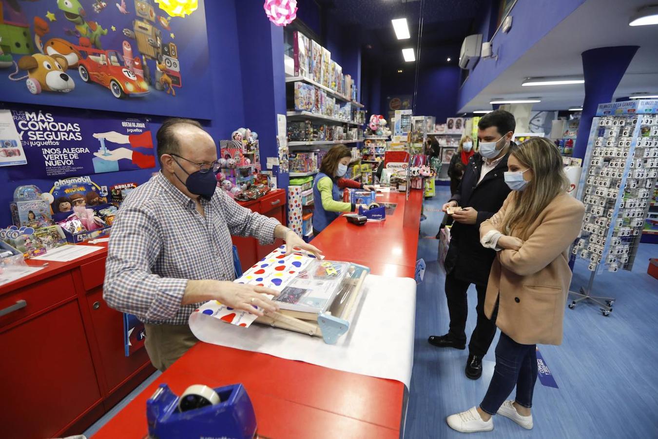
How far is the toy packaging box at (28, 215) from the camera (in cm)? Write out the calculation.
Edges: (11, 213), (51, 213)
Real size ≈ 26.3 cm
Size in pixels = 51 - 11 = 40 px
Focal length ≈ 290 px
Distance from the camera = focal length · real size / size in pixels = 290 · 26.3 / 40 = 190.7 cm
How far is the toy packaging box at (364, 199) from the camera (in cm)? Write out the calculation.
Edges: (349, 197), (375, 198)
Real size ≈ 29.8 cm
Size in pixels = √((375 - 349)² + (198 - 197)²) = 26 px
Distance from the camera = focal length · real size / size in pixels = 290 · 29.8 / 26 = 332.4 cm
